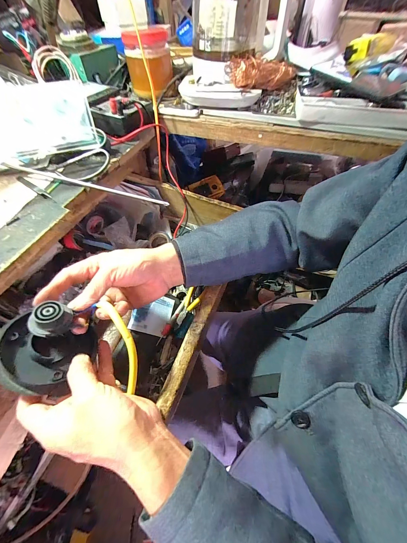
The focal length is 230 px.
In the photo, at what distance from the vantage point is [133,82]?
0.516 m

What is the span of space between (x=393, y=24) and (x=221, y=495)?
2978 mm

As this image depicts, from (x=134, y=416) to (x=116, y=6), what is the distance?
2.752 ft

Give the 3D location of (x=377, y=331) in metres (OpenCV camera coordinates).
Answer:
(0.154, 0.053, 0.202)

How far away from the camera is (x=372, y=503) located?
0.185 metres

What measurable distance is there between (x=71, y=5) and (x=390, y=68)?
0.725 meters

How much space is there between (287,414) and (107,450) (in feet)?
0.714

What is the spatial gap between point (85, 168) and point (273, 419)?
52.2 centimetres

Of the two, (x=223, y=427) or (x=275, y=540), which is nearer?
(x=275, y=540)

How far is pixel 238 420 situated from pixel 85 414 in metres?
0.311

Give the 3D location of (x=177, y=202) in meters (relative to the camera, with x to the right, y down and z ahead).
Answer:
(-0.060, -0.156, 0.510)

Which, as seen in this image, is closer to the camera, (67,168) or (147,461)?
(147,461)

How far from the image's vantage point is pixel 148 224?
1.701ft

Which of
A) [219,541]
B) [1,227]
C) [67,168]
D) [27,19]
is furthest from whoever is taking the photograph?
[27,19]

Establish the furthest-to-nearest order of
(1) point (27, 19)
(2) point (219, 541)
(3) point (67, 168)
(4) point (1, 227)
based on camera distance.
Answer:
(1) point (27, 19)
(3) point (67, 168)
(4) point (1, 227)
(2) point (219, 541)

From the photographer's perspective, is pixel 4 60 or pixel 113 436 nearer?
pixel 113 436

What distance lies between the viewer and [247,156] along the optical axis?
85.1cm

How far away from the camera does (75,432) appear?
195 millimetres

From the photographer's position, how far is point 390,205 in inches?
8.57

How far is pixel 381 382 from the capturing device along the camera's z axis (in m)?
0.198

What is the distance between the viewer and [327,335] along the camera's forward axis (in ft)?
0.880

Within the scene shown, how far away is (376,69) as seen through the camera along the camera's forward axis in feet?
1.461

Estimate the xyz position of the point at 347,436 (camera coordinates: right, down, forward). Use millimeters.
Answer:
(140, 161, 221)
